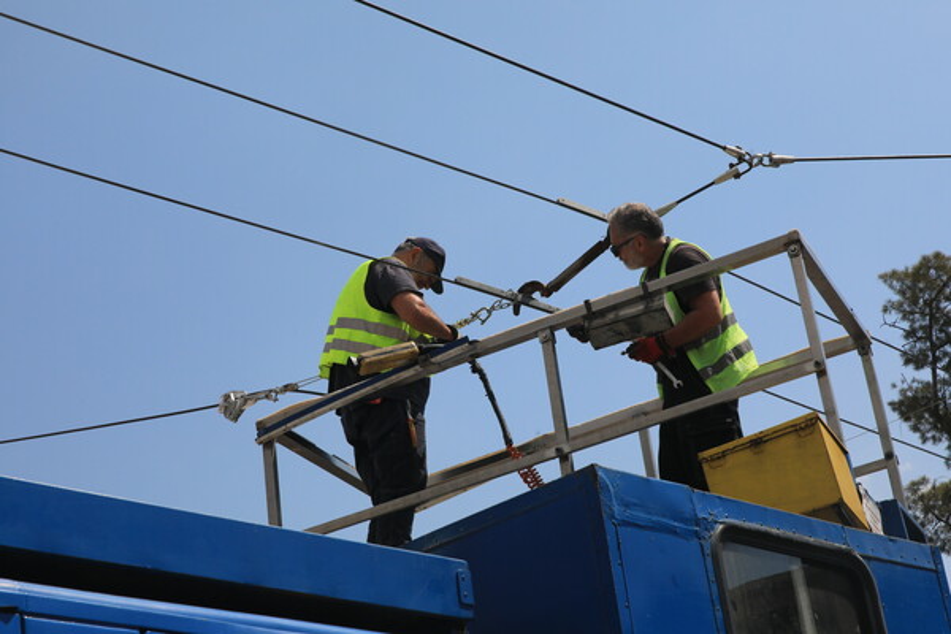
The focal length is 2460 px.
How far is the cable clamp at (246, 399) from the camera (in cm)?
1208.0
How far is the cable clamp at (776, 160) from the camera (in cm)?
1651.4
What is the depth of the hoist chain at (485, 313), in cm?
1303.2
